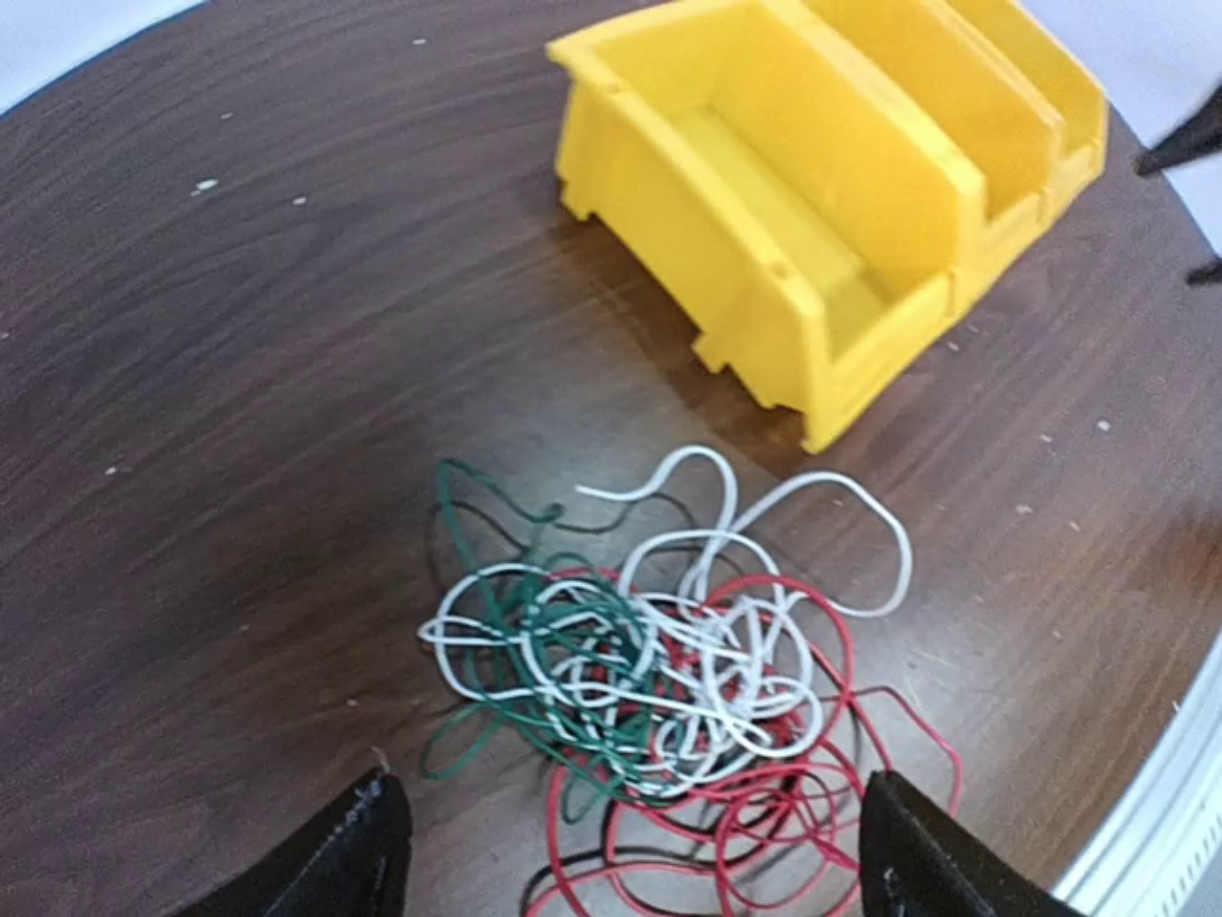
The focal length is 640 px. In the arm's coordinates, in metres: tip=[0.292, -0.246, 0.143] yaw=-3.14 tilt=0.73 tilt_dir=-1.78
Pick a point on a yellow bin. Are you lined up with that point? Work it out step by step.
Yellow bin: pixel (825, 195)
Spot straight below the gripper: (568, 733)
Gap right in the image ≈ 0.114 m
Gap up in the image ≈ 0.238 m
Image right, in the arm's axes = (cos(yaw), sin(yaw)) = (cos(-3.14), sin(-3.14)) = (-1.000, -0.002)
Image up, in the arm's axes = (-sin(yaw), cos(yaw)) = (0.002, -1.000)
Move = gap right × image right + gap up × image up = 0.114 × (-1.000, -0.002) + 0.238 × (0.002, -1.000) = (-0.114, -0.238) m
Target = tip + move = (0.292, -0.246) + (-0.114, -0.238) = (0.178, -0.484) m
Length of the move = √((-0.114)² + (-0.238)²) = 0.264 m
Lined up (within 0.02 m)? 0.264 ≥ 0.02, so no
